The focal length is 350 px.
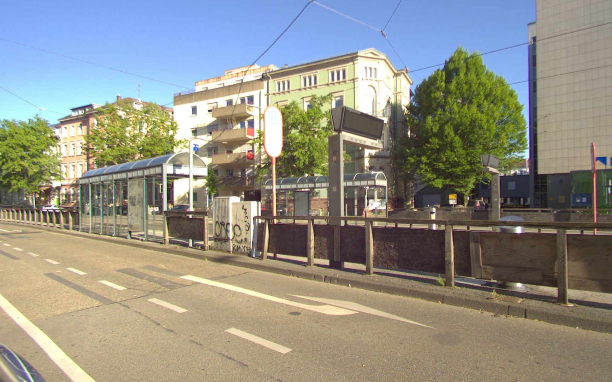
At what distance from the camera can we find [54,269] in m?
8.00

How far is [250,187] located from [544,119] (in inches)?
1204

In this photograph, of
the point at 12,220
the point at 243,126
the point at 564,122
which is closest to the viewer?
the point at 12,220

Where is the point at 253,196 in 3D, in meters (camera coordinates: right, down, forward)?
(-7.02, 0.76, 47.13)

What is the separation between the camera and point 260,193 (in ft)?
158

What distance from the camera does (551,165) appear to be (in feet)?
108

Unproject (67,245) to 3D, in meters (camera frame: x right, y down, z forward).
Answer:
(-8.73, 1.94, 12.86)

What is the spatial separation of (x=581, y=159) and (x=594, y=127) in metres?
2.87

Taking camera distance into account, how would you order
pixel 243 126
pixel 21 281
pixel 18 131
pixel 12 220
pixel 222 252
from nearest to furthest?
pixel 21 281, pixel 222 252, pixel 12 220, pixel 243 126, pixel 18 131

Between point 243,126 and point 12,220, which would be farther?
point 243,126

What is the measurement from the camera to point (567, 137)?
32266 mm

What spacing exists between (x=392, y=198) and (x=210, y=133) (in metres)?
23.8

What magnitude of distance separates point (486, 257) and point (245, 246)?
546cm

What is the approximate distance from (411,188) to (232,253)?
36.3 m

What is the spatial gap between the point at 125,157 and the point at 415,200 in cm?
3890

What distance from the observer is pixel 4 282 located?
6.77 meters

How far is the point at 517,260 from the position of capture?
4832 mm

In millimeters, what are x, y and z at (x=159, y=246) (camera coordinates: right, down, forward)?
(-4656, 1707, 11174)

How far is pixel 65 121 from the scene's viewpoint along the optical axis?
5959 cm

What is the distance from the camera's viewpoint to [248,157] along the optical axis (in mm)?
40591

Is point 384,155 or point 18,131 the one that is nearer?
point 384,155

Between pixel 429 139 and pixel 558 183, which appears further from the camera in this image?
pixel 558 183

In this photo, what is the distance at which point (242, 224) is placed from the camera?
878 cm
